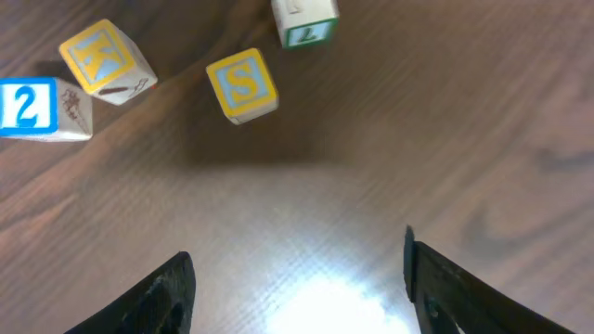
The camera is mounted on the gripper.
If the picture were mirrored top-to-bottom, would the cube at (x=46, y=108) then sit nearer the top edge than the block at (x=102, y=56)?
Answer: yes
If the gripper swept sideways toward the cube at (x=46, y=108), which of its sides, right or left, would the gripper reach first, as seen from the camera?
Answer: right
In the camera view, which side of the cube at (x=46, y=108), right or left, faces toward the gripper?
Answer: right
